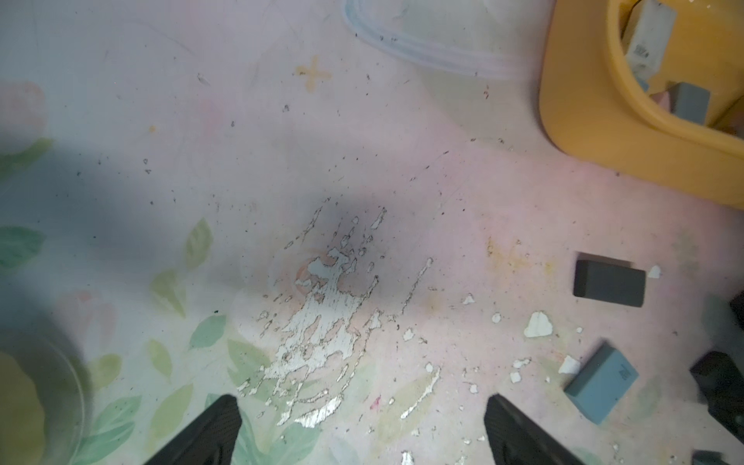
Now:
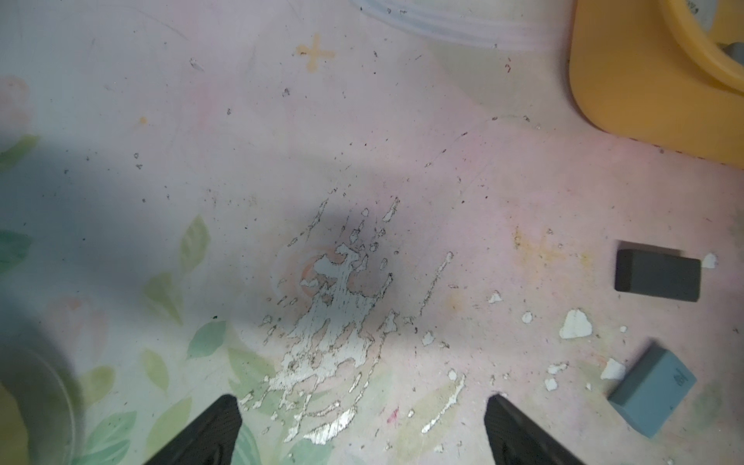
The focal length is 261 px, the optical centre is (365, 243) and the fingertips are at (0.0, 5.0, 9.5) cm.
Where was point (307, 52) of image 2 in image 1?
[306, 72]
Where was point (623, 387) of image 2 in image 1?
[578, 380]
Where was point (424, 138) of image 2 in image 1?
[410, 155]
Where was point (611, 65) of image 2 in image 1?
[570, 101]
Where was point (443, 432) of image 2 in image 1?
[419, 418]
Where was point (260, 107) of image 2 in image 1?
[262, 121]
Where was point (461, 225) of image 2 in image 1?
[441, 234]
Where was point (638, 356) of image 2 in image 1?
[591, 353]
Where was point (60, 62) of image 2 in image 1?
[74, 70]
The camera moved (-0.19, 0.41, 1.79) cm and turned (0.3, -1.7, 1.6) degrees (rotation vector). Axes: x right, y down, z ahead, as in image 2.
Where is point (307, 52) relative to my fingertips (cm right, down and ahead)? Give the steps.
In image 1: (306, 72)
Lens distortion: small
With the camera's turn undone = (306, 72) rotated by (-0.3, 1.7, -1.6) degrees = (310, 77)
Shift in y = 77 - 52 = 25 px
Pixels from centre = 77 - 243 = -166 px
Depth = (focal length · move down - pixels from centre · move ahead) / shift = (261 · 0.41 - (-166) · 1.79) / 25 = (107.01 - (-297.14)) / 25 = 404.15 / 25 = 16.2 cm
Right of the camera ≈ -3.6 cm
Down from the camera ≈ -11.1 cm
Offset = (right, down, depth) - fingertips = (-3.6, -11.1, 16.2) - (0.0, 5.0, 9.5) = (-3.6, -16.1, 6.7) cm
If I closed now, would that point be between the fingertips? no
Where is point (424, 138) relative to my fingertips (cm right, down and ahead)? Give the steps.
In image 1: (410, 155)
Lens distortion: small
With the camera's turn undone = (410, 155) rotated by (-0.3, 1.7, -1.6) degrees = (415, 155)
Shift in y = 155 - 138 = 17 px
Pixels from centre = 155 - 243 = -88 px
Depth = (focal length · move down - pixels from centre · move ahead) / shift = (261 · 0.41 - (-88) · 1.79) / 17 = (107.01 - (-157.52)) / 17 = 264.53 / 17 = 15.6 cm
Right of the camera ≈ 3.5 cm
Down from the camera ≈ -5.9 cm
Offset = (right, down, depth) - fingertips = (3.5, -5.9, 15.6) - (0.0, 5.0, 9.5) = (3.5, -10.9, 6.1) cm
If I closed now, would that point be between the fingertips? no
